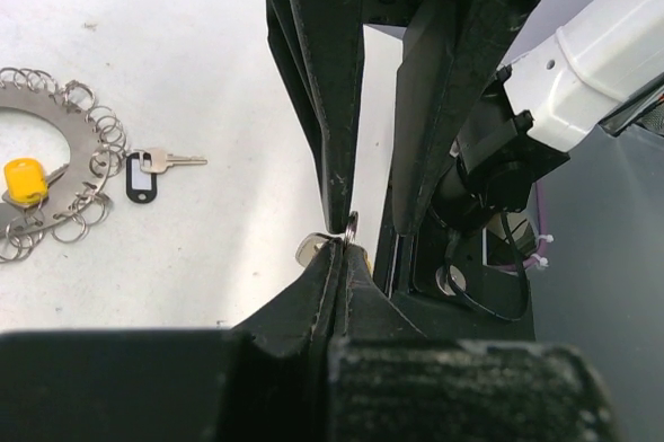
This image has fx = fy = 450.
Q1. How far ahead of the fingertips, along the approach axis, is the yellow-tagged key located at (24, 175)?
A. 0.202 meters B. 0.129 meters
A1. B. 0.129 meters

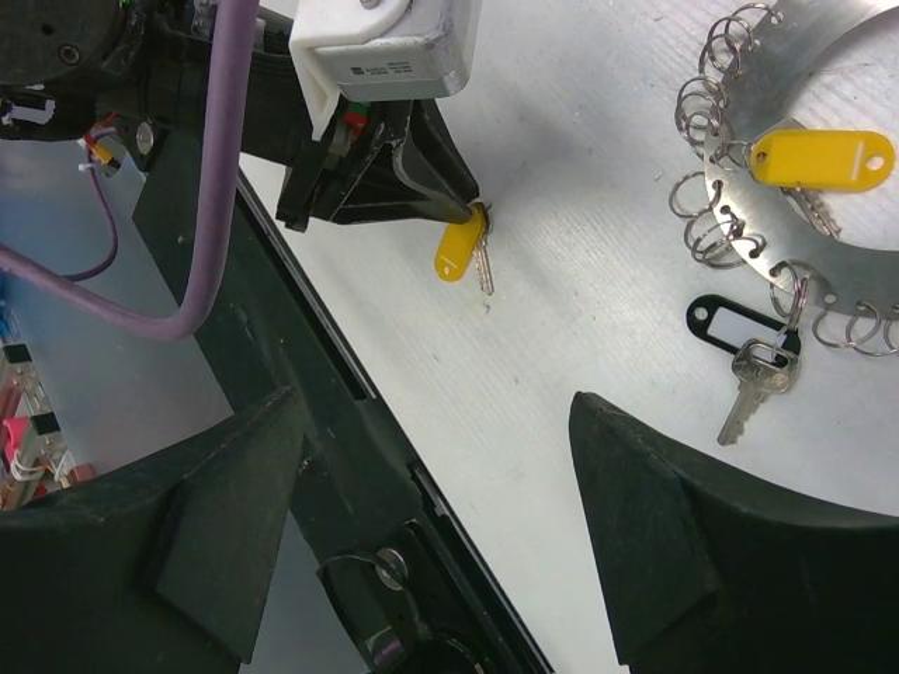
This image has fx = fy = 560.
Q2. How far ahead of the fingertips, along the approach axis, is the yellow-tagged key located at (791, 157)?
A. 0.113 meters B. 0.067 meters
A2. A. 0.113 meters

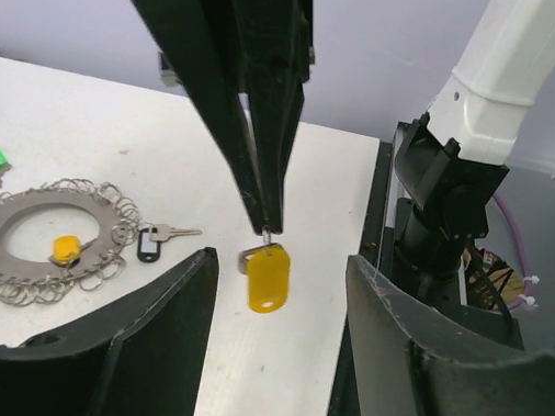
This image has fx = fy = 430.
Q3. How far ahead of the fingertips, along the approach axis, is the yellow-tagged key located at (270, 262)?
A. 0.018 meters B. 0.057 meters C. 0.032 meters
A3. C. 0.032 meters

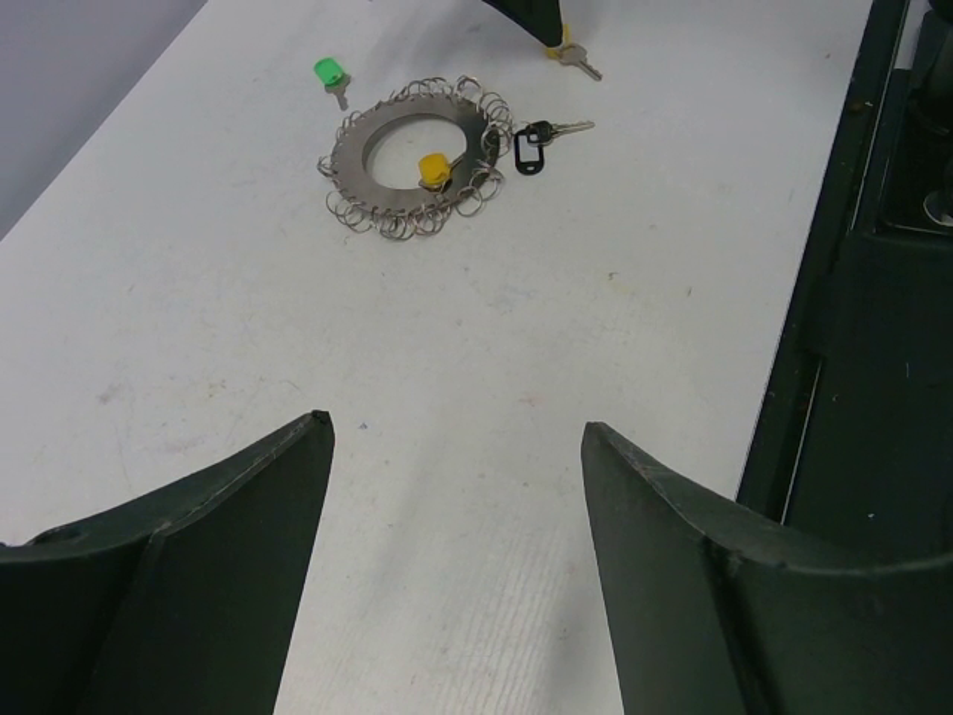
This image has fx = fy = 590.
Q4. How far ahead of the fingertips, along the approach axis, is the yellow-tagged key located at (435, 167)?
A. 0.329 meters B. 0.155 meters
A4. A. 0.329 meters

